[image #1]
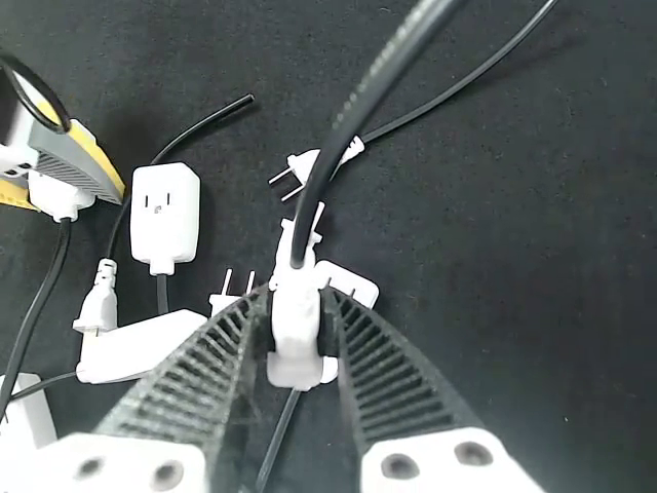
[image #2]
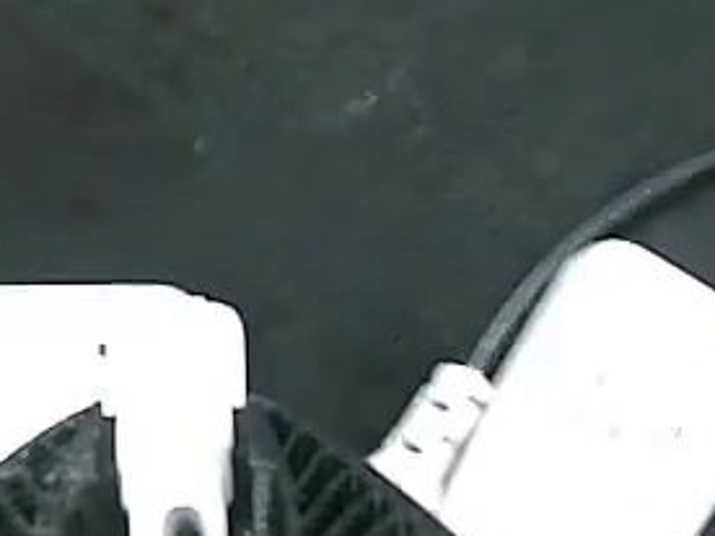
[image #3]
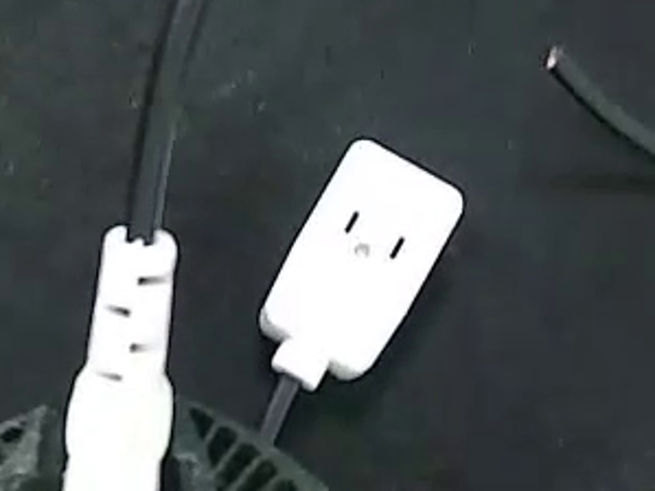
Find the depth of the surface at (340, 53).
0.268 m

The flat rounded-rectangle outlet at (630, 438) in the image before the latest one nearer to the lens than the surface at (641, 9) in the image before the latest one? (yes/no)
yes

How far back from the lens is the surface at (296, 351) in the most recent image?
0.223 m

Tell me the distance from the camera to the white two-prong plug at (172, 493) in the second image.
0.128 m

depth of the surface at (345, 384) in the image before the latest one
0.176 m

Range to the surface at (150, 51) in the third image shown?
0.258 m

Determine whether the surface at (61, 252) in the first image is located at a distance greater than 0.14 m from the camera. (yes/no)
yes

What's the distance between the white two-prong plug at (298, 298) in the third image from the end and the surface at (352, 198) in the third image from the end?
0.127 m

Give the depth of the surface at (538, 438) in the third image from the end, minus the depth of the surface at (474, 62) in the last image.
-0.082 m

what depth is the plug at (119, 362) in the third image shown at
0.123 m

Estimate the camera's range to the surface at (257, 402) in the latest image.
0.234 m

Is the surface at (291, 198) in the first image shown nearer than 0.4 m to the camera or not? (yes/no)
yes

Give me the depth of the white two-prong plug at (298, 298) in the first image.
0.119 m

